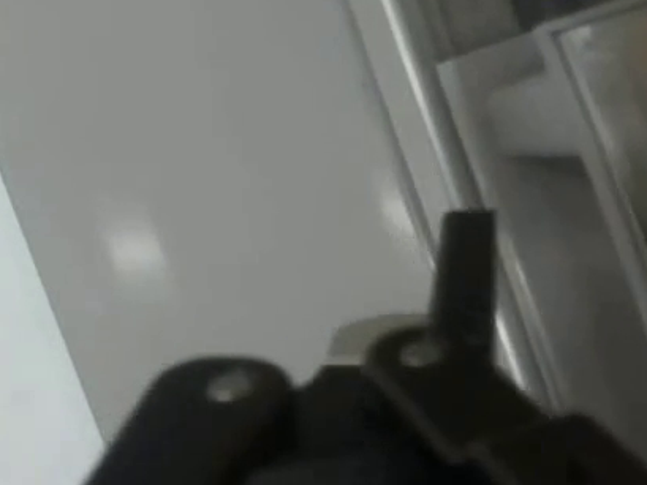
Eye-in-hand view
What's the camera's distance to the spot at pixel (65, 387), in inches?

I'd say 17.6 inches.

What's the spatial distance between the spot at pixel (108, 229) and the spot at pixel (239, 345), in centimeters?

approx 5.8 centimeters

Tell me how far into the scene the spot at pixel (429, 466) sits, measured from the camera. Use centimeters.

It's about 11.0 centimeters away.

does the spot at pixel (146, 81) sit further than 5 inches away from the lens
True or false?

true

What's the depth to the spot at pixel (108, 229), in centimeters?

Looks like 32.5 centimeters.

